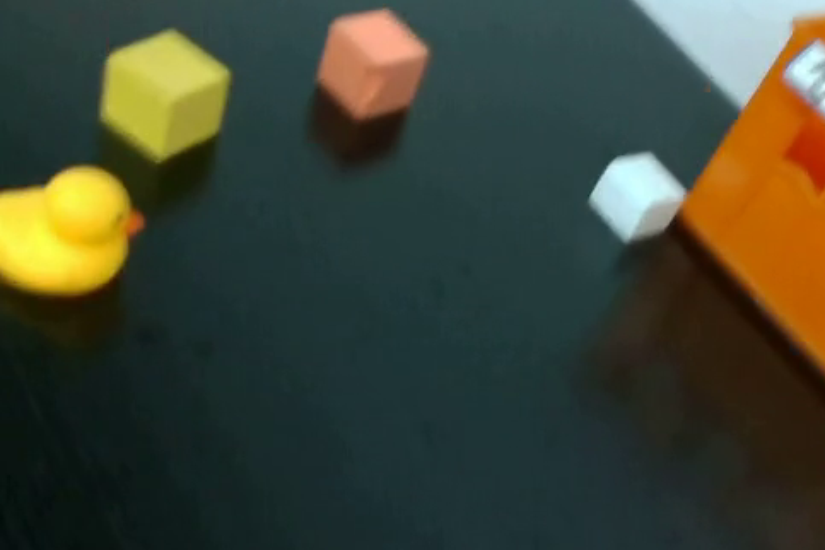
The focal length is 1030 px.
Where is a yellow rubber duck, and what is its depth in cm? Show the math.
Pixel: (67, 229)
Endpoints: (70, 169), (70, 294)
Span in the image = 294 - 169 = 125 px
True span ~ 4.6 cm
Depth = focal length * true span / span in the image = 1030 * 4.6 / 125 = 37.9 cm
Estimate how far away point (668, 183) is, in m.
0.557
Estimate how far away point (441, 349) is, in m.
0.448
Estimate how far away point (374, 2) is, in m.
0.597
